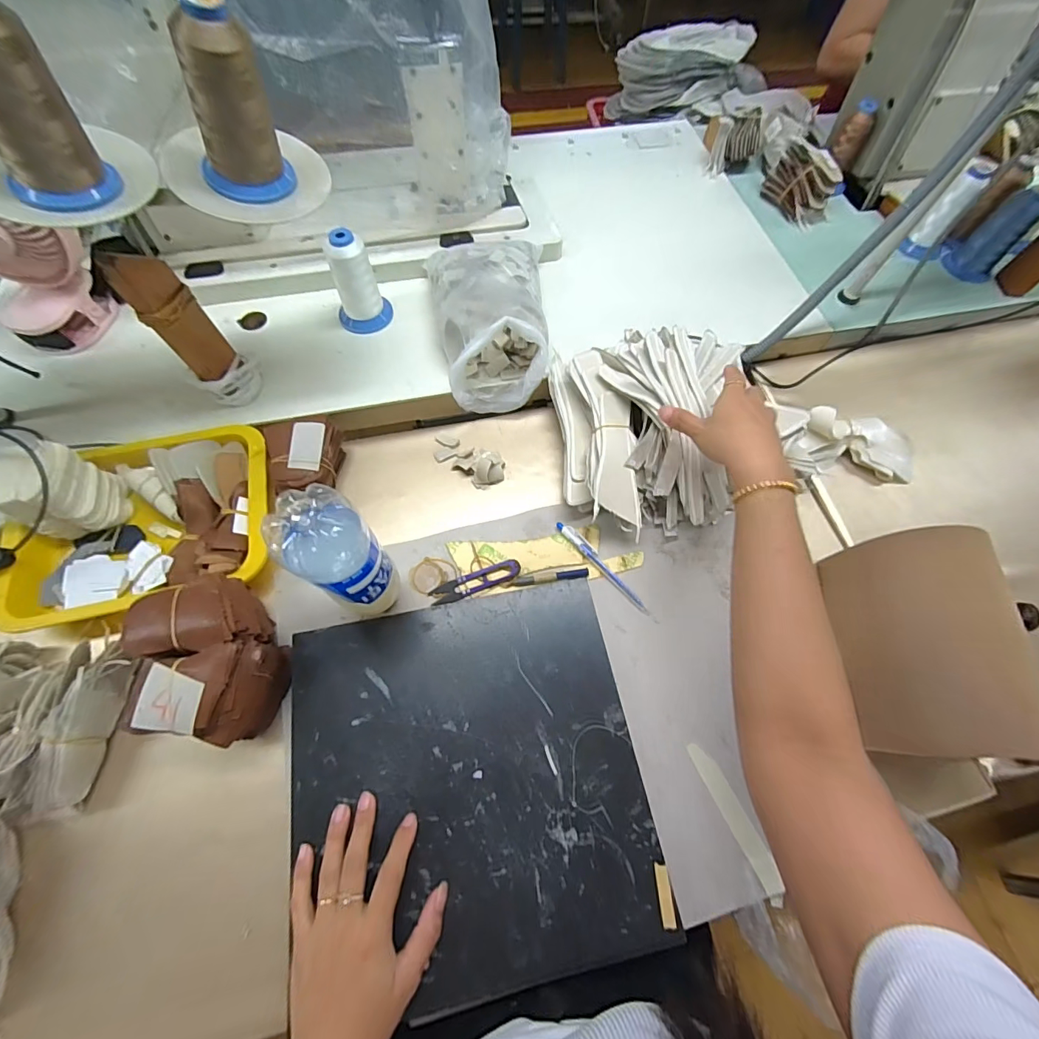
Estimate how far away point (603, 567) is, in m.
0.50
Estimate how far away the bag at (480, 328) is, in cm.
57.2
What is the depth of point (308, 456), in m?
0.48
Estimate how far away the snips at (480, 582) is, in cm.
48.8
